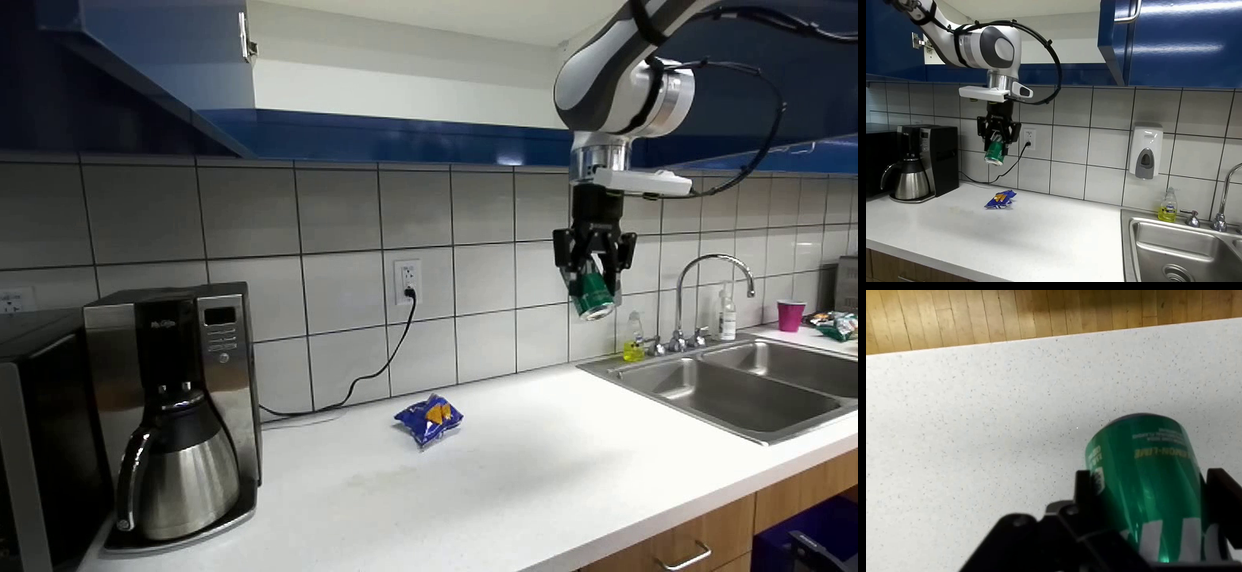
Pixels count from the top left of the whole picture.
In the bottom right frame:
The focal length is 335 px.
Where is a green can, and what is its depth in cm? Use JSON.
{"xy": [1150, 496], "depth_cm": 13.6}
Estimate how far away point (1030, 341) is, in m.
0.460
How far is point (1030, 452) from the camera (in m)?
0.510
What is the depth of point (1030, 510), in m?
0.540
